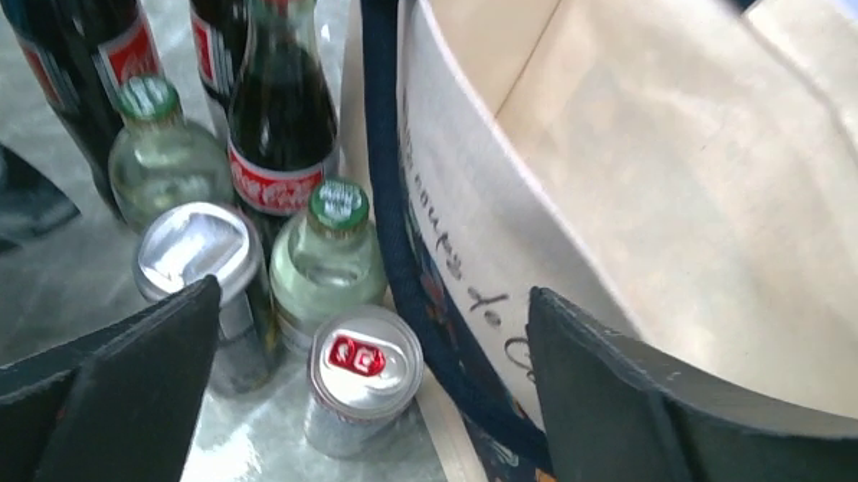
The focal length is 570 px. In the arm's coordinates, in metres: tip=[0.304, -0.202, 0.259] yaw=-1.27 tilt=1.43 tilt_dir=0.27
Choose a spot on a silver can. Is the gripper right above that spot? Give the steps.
Silver can: pixel (366, 356)
Where the gripper would land: (333, 404)
Error right in the picture ≈ 0.013 m
Error up in the picture ≈ 0.022 m
Picture right, in the arm's axes = (cos(yaw), sin(yaw)) = (cos(-1.27), sin(-1.27)) = (0.296, -0.955)
Picture up, in the arm's axes = (-sin(yaw), cos(yaw)) = (0.955, 0.296)
Move = error right × picture right + error up × picture up = 0.013 × (0.296, -0.955) + 0.022 × (0.955, 0.296) = (0.025, -0.006) m
New position = tip + move = (0.304, -0.202) + (0.025, -0.006) = (0.329, -0.208) m
Distance to move = √(0.025² + (-0.006)²) = 0.026 m
Lined up (within 0.02 m)? 0.026 ≥ 0.02, so no
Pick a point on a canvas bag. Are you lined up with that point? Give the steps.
Canvas bag: pixel (616, 128)
Where the gripper would land: (333, 404)
Error right in the picture ≈ 0.161 m
Error up in the picture ≈ 0.172 m
Picture right, in the arm's axes = (cos(yaw), sin(yaw)) = (cos(-1.27), sin(-1.27)) = (0.296, -0.955)
Picture up, in the arm's axes = (-sin(yaw), cos(yaw)) = (0.955, 0.296)
Move = error right × picture right + error up × picture up = 0.161 × (0.296, -0.955) + 0.172 × (0.955, 0.296) = (0.212, -0.103) m
New position = tip + move = (0.304, -0.202) + (0.212, -0.103) = (0.516, -0.305) m
Distance to move = √(0.212² + (-0.103)²) = 0.236 m
Lined up (within 0.02 m)? 0.236 ≥ 0.02, so no
